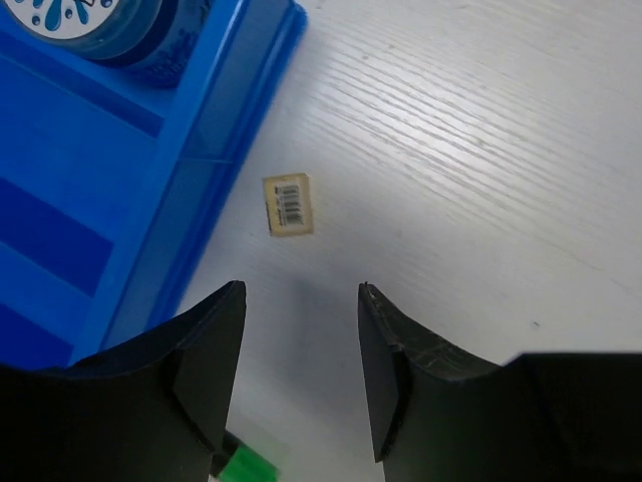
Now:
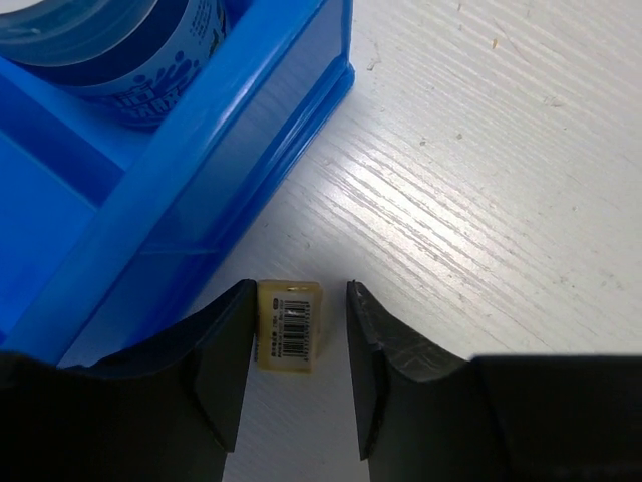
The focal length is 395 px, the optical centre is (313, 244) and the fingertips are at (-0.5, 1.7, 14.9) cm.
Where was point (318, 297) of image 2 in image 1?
[305, 183]
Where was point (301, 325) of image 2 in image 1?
[296, 201]
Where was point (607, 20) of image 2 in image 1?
out of view
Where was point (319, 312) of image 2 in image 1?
[307, 192]
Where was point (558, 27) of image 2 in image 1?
out of view
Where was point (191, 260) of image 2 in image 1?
[217, 168]
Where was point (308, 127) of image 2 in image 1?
[279, 60]
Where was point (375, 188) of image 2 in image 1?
[335, 98]
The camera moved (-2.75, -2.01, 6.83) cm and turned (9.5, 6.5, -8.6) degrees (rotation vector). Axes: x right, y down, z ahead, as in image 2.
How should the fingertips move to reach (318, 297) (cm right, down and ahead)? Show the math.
In image 1: (305, 183)
Lens distortion: small
Corrected for the turn = (305, 183) rotated by (-9.5, -6.5, 8.6) degrees = (265, 245)
Shift in x = 265 - 318 = -53 px
Pixels from centre = 265 - 313 = -48 px
Depth = (focal length · move right - pixels from centre · move ahead) / shift = (395 · (-2.75) - (-48) · 6.83) / (-53) = (-1086.25 - (-327.84)) / (-53) = -758.41 / (-53) = 14.3 cm
Right of the camera = (x - centre x) · depth / focal length = (318 - 313) · 14.3 / 395 = 0.2 cm
Down from the camera = (y - centre y) · depth / focal length = (297 - 244) · 14.3 / 395 = 1.9 cm
Offset = (right, down, depth) - fingertips = (0.2, 1.9, 14.3) - (-0.5, 1.7, 14.9) = (0.7, 0.2, -0.6) cm
Would the fingertips close on that exact spot? yes
